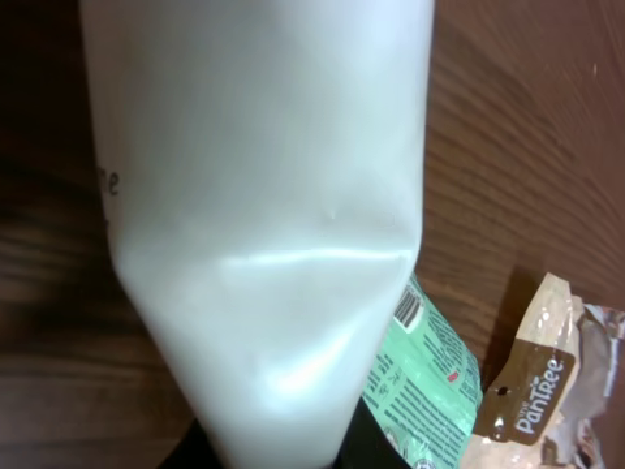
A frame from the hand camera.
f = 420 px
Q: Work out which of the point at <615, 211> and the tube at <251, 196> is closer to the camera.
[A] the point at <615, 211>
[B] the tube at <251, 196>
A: B
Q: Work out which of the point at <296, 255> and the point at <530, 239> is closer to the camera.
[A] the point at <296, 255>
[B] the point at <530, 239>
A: A
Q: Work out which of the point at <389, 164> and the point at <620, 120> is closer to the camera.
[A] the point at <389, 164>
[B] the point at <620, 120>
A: A
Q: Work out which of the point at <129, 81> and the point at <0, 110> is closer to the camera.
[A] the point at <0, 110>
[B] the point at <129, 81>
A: B
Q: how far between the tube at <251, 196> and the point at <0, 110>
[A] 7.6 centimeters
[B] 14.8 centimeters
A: A
